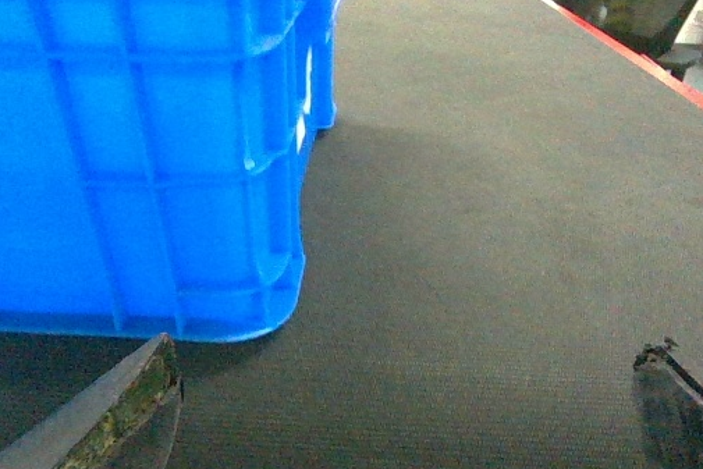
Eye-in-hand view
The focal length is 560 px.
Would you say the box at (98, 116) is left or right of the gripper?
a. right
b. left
b

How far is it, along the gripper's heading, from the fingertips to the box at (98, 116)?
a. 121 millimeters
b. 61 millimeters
a

